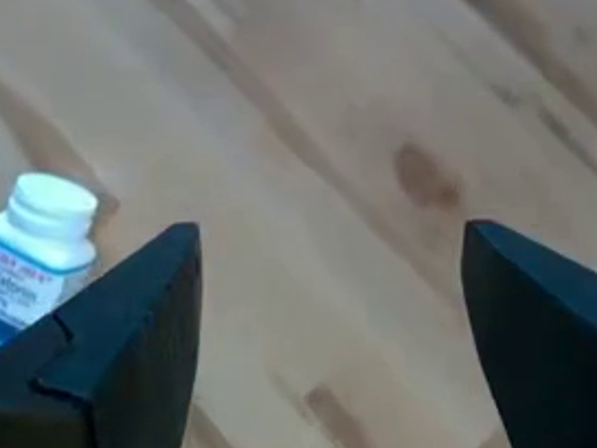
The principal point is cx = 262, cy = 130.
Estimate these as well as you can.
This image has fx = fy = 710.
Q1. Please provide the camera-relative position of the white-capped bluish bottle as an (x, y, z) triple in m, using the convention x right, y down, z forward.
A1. (-0.110, 0.056, 0.323)

